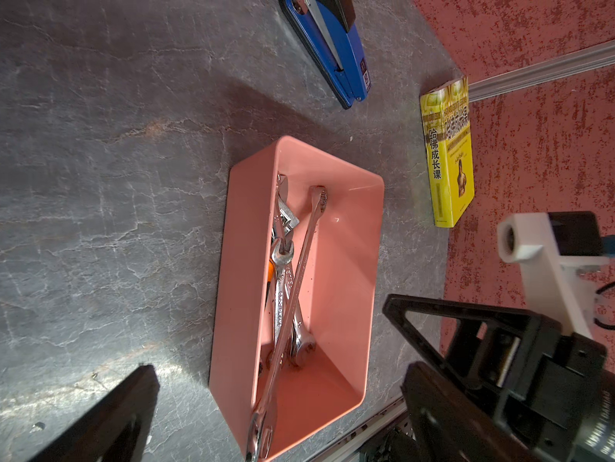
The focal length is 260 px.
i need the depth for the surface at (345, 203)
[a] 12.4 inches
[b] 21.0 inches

[a] 12.4 inches

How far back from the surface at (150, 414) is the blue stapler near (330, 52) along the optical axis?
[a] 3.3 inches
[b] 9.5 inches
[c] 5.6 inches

[b] 9.5 inches

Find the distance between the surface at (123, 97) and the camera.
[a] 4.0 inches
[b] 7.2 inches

[b] 7.2 inches

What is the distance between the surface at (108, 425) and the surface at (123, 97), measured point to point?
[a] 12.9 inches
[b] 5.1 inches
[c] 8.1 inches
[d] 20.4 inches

[c] 8.1 inches

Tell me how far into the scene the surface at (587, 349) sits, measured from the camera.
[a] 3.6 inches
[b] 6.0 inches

[b] 6.0 inches

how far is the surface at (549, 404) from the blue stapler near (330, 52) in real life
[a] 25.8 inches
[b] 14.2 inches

[b] 14.2 inches

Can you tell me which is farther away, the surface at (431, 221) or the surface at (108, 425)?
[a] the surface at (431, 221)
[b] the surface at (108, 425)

[a] the surface at (431, 221)

